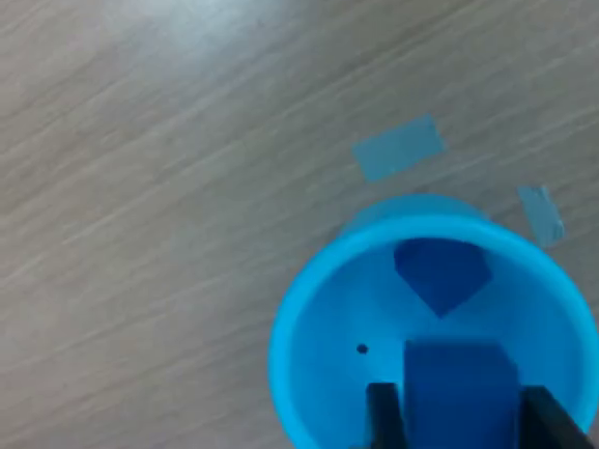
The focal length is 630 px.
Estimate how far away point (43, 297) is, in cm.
28.1
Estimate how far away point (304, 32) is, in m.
0.246
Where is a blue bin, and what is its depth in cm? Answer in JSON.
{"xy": [348, 316], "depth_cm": 26.2}
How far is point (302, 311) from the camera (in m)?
0.194
